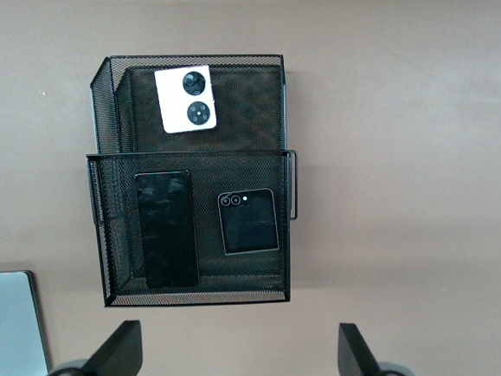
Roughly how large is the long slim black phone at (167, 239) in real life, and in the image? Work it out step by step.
Actual size ≈ 15.3 cm
Edge pixels: (162, 172), (171, 285)
Apparent size = √((171 − 162)² + (285 − 172)²) = 113 px
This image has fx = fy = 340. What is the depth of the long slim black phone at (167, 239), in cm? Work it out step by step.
Depth = focal length × actual size ÷ apparent size = 340 × 15.3 ÷ 113 = 46.0 cm
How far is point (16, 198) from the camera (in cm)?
55.9
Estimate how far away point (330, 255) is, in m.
0.593
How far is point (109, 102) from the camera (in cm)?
45.6
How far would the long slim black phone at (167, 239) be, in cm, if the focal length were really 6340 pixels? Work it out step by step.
Depth = focal length × actual size ÷ apparent size = 6340 × 15.3 ÷ 113 = 858.4 cm
